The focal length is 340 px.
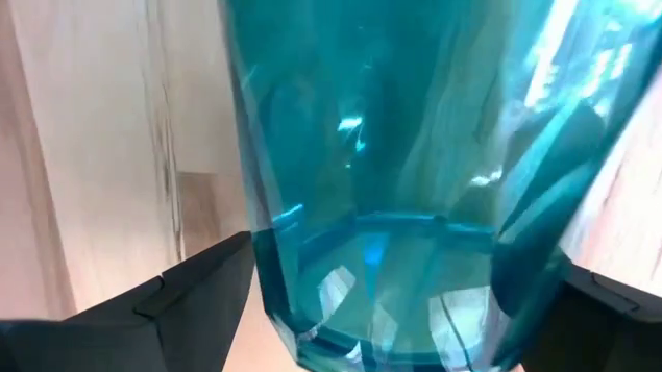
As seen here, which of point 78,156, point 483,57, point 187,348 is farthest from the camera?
point 78,156

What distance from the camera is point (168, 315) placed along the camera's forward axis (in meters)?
0.06

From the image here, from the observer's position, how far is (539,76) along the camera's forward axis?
0.09 meters

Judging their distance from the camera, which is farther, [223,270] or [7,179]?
[7,179]

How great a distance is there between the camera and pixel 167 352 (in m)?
0.06

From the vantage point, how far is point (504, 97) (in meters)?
0.09

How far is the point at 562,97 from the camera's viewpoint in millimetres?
94

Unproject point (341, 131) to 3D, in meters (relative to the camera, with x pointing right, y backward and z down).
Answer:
(0.003, -0.101, -0.016)

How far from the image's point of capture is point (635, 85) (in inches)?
3.89

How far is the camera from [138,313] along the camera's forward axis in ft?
0.19

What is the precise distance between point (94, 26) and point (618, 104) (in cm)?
16.2

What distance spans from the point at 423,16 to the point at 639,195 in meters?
0.10

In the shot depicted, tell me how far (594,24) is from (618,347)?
83mm

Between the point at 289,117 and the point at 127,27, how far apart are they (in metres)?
0.06

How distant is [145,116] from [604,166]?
152mm

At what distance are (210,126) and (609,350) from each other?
115mm

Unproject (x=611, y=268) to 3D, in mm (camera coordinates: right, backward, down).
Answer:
(102, -120, 30)

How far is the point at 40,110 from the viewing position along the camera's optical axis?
0.11m

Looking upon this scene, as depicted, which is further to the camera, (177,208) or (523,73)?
(177,208)

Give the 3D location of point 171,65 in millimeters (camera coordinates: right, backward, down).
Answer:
(-50, -107, -38)

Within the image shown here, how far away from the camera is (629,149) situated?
107mm

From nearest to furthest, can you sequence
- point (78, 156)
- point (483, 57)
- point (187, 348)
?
point (187, 348) → point (483, 57) → point (78, 156)
